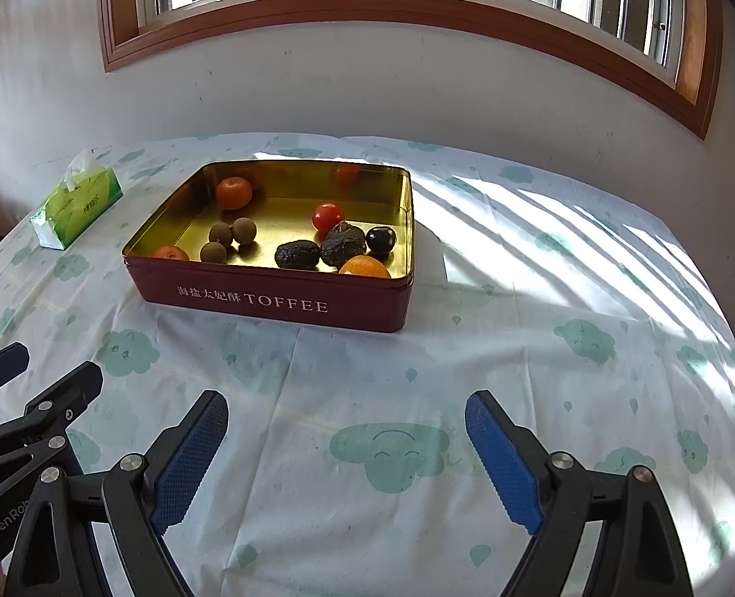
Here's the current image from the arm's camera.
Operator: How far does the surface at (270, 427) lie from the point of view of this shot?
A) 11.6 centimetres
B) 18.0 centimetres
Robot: B
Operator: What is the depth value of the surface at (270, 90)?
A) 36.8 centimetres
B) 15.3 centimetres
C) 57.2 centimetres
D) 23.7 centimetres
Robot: C
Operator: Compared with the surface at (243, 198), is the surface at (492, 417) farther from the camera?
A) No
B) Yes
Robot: A
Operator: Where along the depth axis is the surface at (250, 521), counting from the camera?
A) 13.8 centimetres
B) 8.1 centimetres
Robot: A
